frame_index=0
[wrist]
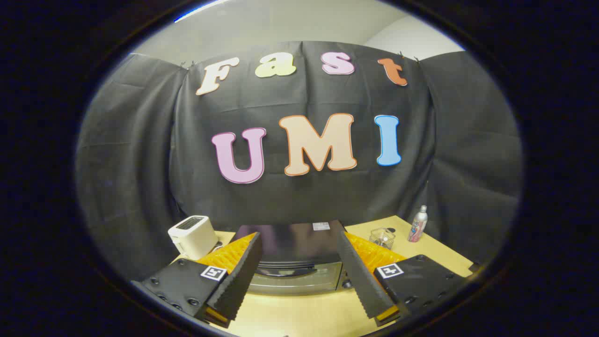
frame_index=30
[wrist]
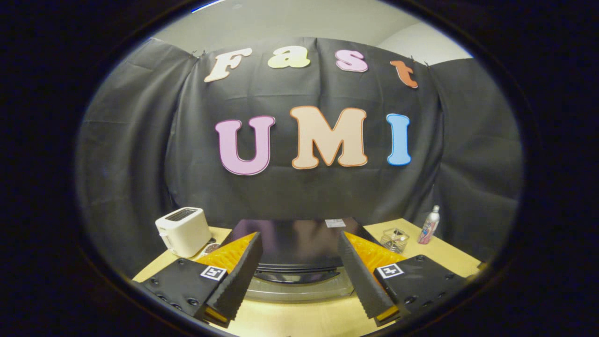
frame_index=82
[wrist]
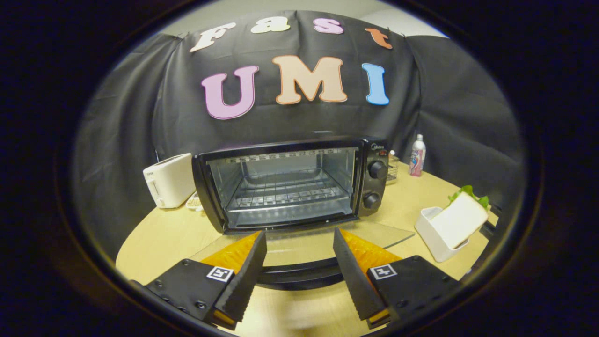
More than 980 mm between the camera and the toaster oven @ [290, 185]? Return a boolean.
False
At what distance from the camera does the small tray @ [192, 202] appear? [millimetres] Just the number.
383
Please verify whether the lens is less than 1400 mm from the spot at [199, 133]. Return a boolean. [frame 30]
True
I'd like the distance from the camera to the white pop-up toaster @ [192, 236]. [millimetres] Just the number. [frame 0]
427
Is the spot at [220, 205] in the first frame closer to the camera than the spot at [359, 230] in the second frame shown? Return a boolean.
False
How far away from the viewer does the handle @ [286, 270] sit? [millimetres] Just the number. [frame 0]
259
